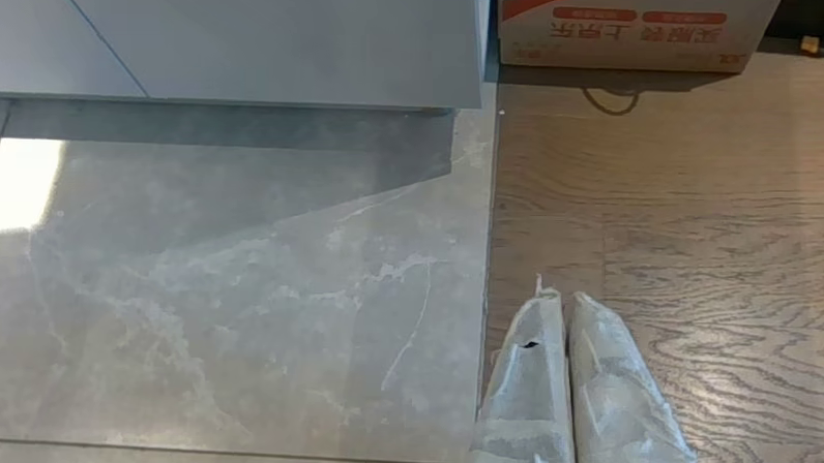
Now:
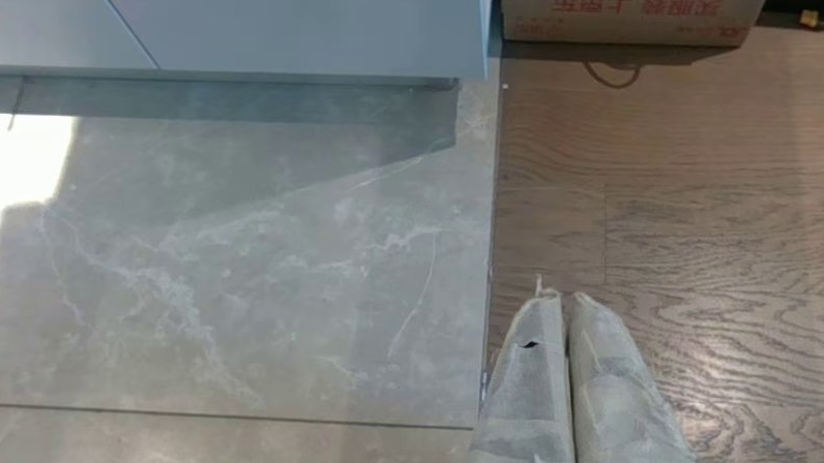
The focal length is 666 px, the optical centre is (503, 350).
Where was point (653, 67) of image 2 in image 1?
[652, 94]
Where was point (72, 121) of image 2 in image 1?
[60, 145]
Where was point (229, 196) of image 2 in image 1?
[220, 224]
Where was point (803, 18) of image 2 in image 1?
[804, 44]
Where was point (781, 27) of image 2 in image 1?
[781, 53]
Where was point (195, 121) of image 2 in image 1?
[185, 146]
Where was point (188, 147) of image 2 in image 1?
[179, 173]
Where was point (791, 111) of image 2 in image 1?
[791, 139]
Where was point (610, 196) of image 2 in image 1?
[608, 227]
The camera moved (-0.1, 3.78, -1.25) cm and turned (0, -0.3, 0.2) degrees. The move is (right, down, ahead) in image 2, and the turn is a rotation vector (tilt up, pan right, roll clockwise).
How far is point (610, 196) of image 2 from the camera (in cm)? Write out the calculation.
Match in image 1: (608, 227)
Lens distortion: small
With the camera's turn undone = (608, 227) rotated by (0, 0.3, -0.2) degrees = (611, 227)
Parallax in y = 227 − 196 = 31 px
Pixels from centre = 227 − 350 = -123 px
Depth = (focal length × move down − pixels from centre × move ahead) / parallax = (666 × 3.78 − (-123) × (-1.25)) / 31 = (2517.48 − 153.75) / 31 = 2363.73 / 31 = 76.2 cm
